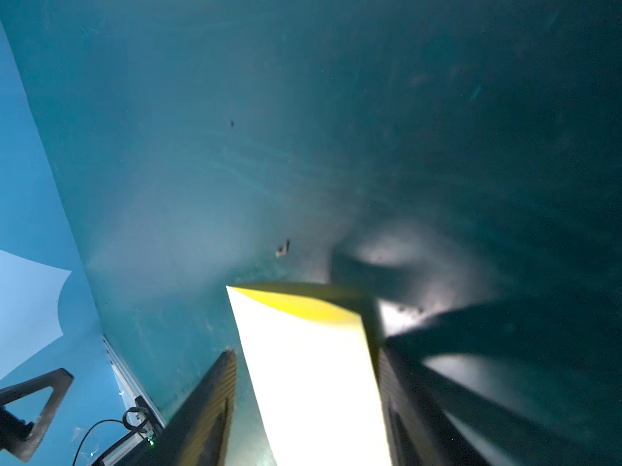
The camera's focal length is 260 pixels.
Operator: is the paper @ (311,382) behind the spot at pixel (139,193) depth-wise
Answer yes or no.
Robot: No.
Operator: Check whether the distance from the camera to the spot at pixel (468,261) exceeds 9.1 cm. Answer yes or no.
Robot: No.
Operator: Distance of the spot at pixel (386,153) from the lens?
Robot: Depth: 7.2 cm.
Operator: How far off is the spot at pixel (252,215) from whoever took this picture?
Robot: The depth is 11.6 cm.
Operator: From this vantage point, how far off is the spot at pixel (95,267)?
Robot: Around 41.5 cm.
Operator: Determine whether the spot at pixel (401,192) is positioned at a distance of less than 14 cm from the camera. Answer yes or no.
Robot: Yes.
